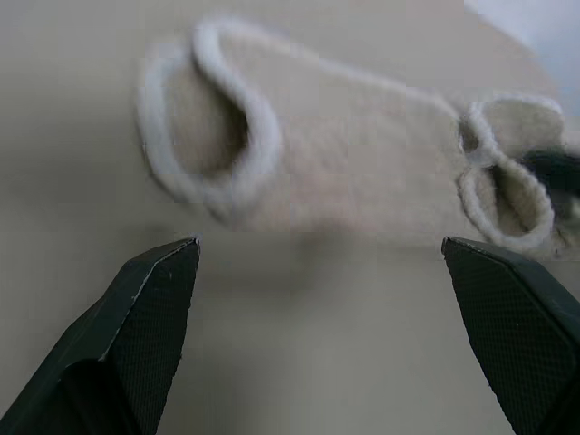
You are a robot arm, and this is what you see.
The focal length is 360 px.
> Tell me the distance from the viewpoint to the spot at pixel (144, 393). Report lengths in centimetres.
6.6 cm
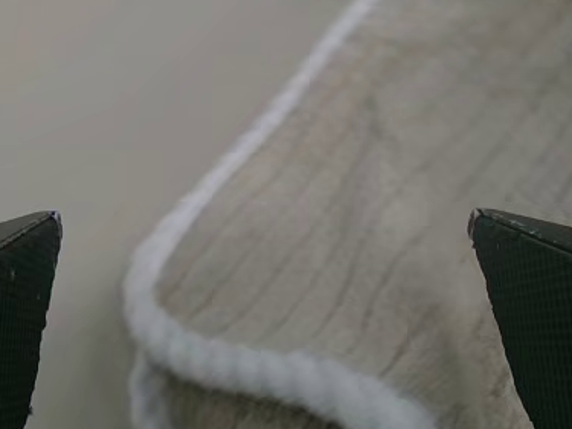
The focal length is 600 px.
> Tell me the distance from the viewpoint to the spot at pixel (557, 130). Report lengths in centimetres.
17.2 cm
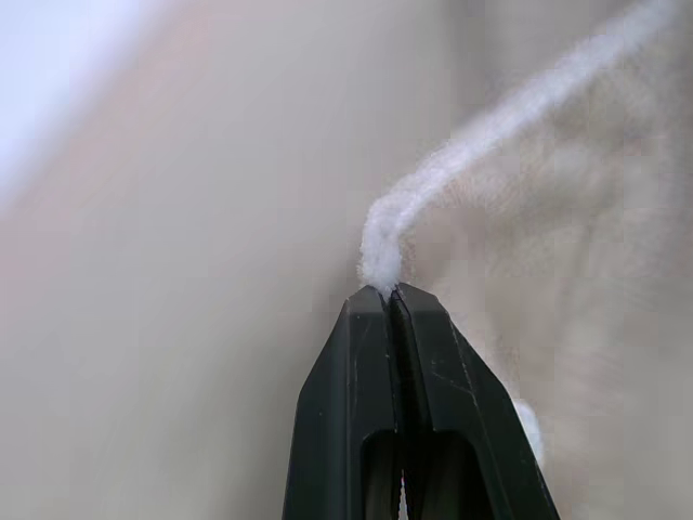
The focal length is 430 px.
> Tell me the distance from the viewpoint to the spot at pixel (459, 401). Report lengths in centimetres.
6.2 cm
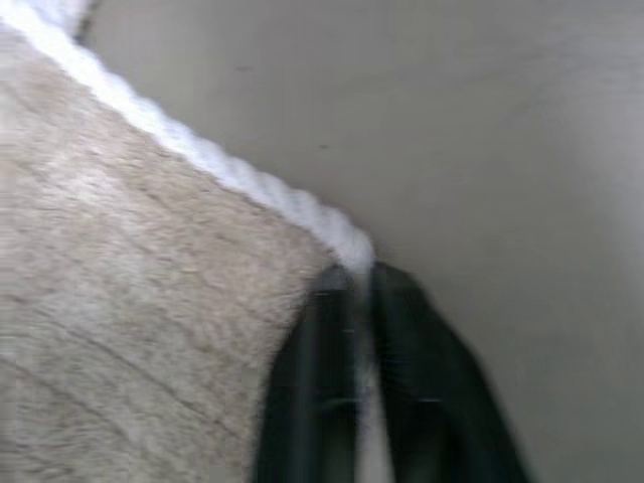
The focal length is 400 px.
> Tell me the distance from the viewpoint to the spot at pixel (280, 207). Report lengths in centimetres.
10.2 cm
